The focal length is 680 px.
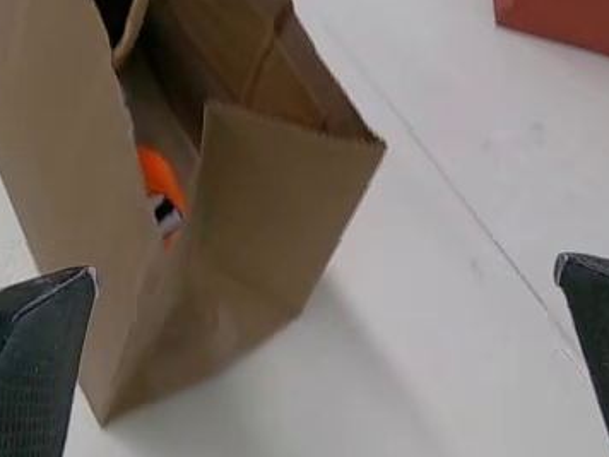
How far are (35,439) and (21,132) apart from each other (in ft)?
0.720

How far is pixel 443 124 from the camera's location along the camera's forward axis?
420 millimetres

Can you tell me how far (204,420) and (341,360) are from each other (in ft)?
0.227

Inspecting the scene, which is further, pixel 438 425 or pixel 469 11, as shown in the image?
pixel 469 11

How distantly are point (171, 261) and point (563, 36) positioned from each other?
0.403 metres

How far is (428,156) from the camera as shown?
0.401 metres

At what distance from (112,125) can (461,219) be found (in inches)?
9.43

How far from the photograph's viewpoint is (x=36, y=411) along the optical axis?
0.252 ft

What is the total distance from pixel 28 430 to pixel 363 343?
24.8 centimetres

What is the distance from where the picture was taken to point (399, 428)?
0.967ft

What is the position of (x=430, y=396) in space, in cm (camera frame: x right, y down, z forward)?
(5.6, 7.6, 30.9)

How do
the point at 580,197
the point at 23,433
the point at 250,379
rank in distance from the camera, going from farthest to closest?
the point at 580,197 → the point at 250,379 → the point at 23,433

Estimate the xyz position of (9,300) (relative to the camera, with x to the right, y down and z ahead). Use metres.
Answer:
(-0.035, 0.009, 0.079)

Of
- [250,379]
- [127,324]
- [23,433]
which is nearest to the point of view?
[23,433]

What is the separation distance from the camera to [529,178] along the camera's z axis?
416mm

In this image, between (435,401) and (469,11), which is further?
(469,11)

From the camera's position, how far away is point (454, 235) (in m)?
0.374

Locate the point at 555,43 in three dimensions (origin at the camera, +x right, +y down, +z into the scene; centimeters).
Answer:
(18.0, -13.3, 49.4)

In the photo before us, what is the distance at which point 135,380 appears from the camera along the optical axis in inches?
9.76

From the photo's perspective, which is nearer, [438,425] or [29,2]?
[29,2]

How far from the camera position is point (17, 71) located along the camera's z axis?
25.8 cm

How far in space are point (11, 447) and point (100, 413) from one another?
0.188 meters

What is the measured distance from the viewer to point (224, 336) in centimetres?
26.9
